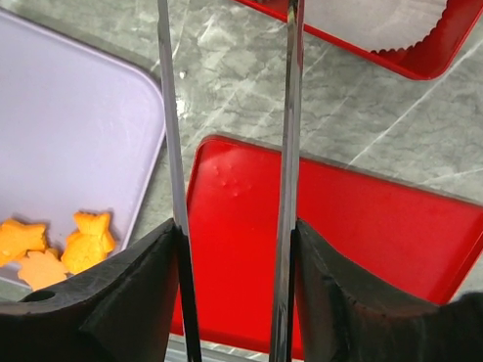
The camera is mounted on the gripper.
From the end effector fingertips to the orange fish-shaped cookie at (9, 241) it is 0.252 m.
